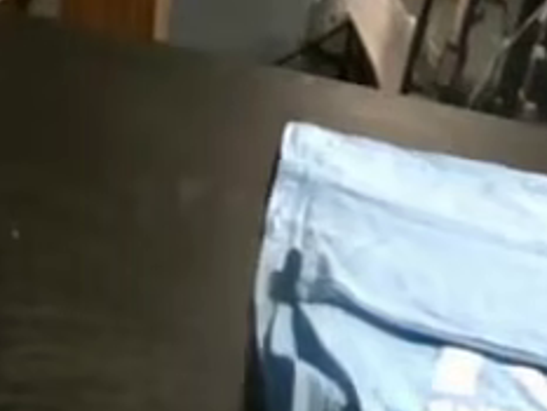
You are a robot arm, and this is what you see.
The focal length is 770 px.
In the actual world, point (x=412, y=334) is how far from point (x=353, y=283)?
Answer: Point (x=412, y=334) and point (x=353, y=283) are 1.4in apart.
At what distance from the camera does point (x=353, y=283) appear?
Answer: The distance from the camera to point (x=353, y=283) is 12.2in.
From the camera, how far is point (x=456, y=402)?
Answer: From the viewpoint of this photo, point (x=456, y=402) is 9.9in away.
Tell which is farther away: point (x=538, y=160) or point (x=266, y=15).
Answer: Of point (x=538, y=160) and point (x=266, y=15), the more remote from the camera is point (x=266, y=15).
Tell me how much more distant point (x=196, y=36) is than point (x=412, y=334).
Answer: Subtracting the depth of point (x=412, y=334) from that of point (x=196, y=36) gives 136.0in.
